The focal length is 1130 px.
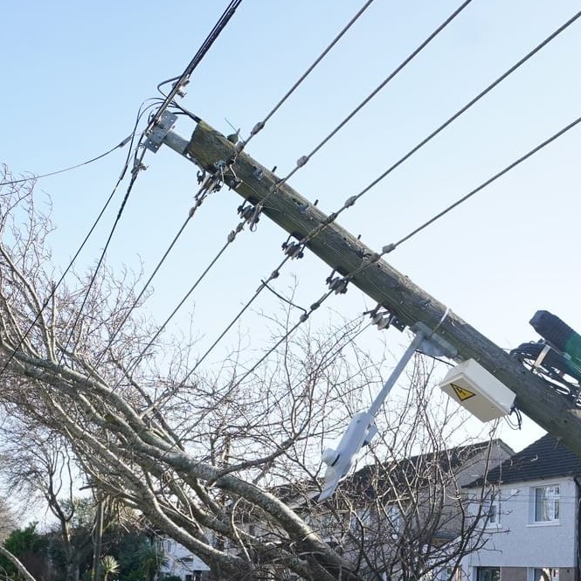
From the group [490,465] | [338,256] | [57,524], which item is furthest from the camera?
[57,524]

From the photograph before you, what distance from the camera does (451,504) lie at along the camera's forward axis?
12231mm

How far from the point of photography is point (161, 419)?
1179cm

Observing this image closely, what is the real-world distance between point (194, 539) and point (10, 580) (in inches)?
87.1

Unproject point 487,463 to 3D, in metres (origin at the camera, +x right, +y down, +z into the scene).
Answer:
(2.17, 1.90, 12.20)

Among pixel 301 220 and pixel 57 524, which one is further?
pixel 57 524

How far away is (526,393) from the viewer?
32.6 feet

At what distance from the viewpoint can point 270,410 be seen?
12.2m

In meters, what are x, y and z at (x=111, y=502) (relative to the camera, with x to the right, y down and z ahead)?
(-2.24, 2.66, 14.07)

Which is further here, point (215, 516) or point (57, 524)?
point (57, 524)

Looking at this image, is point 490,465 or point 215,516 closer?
point 215,516

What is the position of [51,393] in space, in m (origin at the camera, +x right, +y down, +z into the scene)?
(-2.43, 1.06, 11.63)

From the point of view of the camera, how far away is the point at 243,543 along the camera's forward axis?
10537 mm

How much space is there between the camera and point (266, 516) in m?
11.1

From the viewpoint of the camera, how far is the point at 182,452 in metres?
11.0

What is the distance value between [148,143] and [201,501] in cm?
377

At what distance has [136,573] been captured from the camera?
51569 millimetres

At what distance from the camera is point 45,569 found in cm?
4023

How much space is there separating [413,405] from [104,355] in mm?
3564

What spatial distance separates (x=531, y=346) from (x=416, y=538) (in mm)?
2456

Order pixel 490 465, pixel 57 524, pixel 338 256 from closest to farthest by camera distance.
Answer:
1. pixel 338 256
2. pixel 490 465
3. pixel 57 524

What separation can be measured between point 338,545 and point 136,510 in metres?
2.83

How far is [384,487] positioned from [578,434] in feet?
9.46
